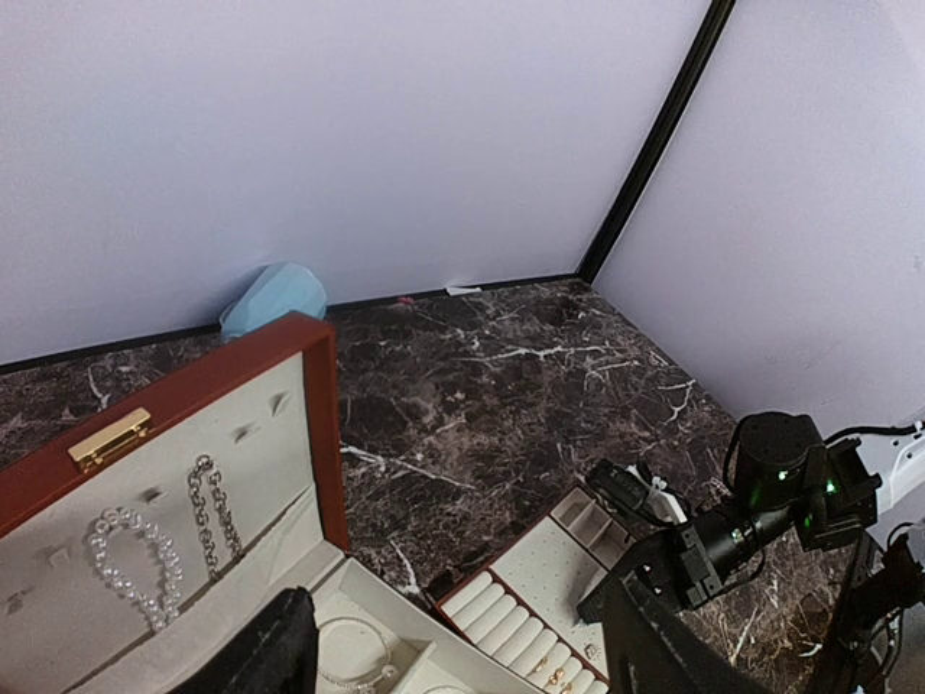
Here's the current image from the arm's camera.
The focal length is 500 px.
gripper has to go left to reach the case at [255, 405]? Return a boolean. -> True
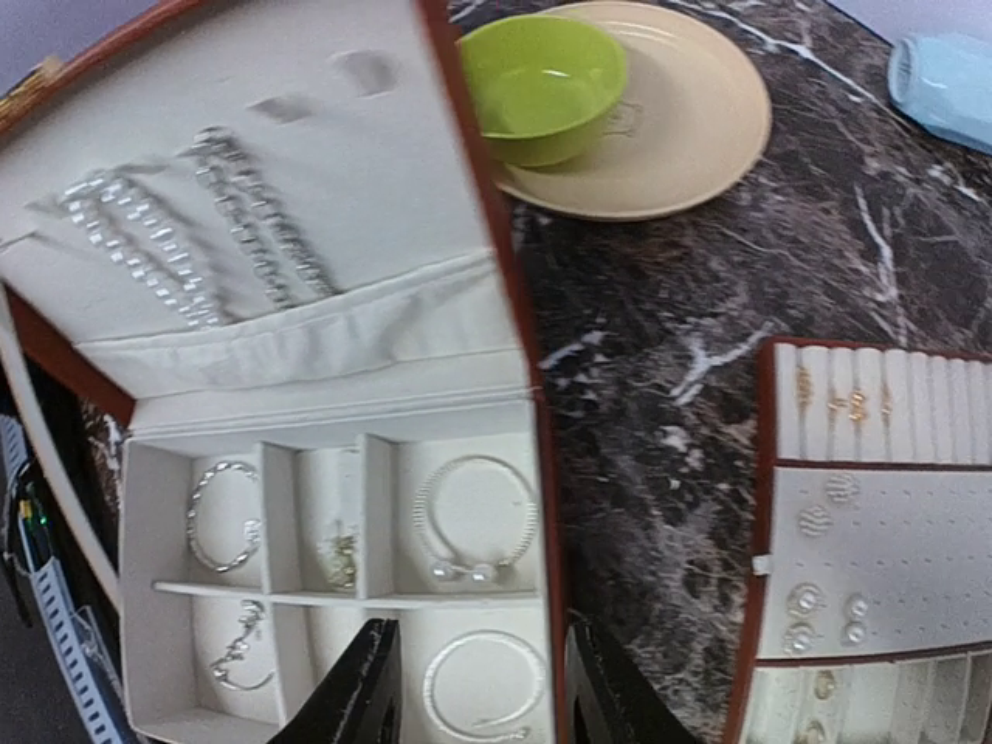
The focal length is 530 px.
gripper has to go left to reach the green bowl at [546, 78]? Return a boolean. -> False
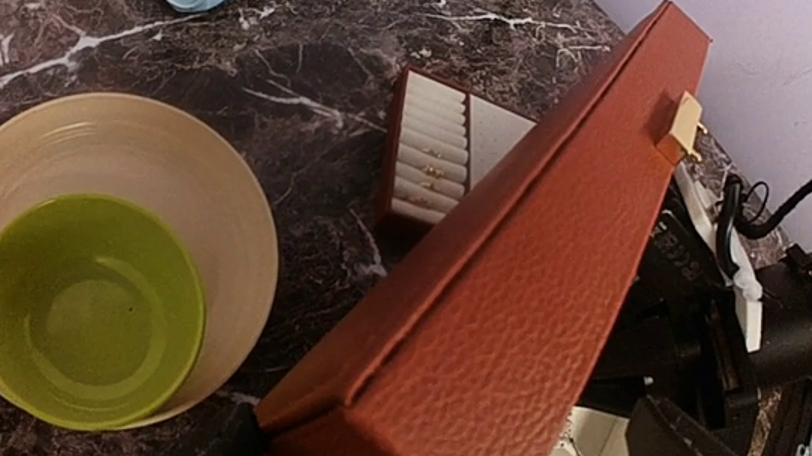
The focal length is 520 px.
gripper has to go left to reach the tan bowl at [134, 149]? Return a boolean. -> True
